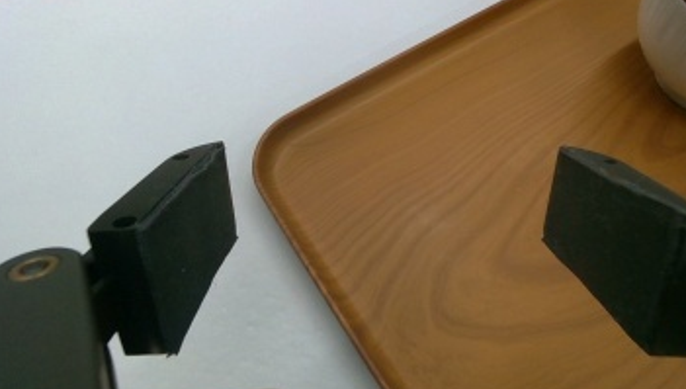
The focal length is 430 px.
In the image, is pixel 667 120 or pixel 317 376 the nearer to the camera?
pixel 317 376

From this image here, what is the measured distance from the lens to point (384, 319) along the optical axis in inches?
7.30

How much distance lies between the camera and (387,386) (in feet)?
0.538

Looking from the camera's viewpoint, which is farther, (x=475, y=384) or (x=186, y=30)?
(x=186, y=30)

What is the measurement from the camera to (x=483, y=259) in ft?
0.635

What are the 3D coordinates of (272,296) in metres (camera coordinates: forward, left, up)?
(0.196, 0.032, -0.046)

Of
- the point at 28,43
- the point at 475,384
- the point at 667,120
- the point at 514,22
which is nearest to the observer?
the point at 475,384

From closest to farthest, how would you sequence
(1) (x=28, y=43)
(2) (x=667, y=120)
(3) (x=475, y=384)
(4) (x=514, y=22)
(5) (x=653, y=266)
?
(5) (x=653, y=266)
(3) (x=475, y=384)
(2) (x=667, y=120)
(4) (x=514, y=22)
(1) (x=28, y=43)

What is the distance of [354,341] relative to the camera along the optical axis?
0.172 m

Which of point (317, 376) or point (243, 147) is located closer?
point (317, 376)

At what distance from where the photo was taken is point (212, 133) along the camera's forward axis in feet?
0.789

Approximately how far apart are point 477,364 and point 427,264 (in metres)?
0.046

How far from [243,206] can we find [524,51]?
0.188 metres

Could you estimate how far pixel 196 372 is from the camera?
184mm

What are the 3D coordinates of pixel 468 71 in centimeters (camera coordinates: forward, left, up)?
(24.6, -7.4, 7.3)

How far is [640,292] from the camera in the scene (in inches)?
3.06

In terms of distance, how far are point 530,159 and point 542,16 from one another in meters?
0.111

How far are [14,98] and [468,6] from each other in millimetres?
290

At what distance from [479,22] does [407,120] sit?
0.085 meters

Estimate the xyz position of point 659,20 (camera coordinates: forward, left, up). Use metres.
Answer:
(0.188, -0.148, 0.081)

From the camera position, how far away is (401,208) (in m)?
0.209

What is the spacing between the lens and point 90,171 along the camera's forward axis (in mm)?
234

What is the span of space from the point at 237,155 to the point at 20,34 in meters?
0.189
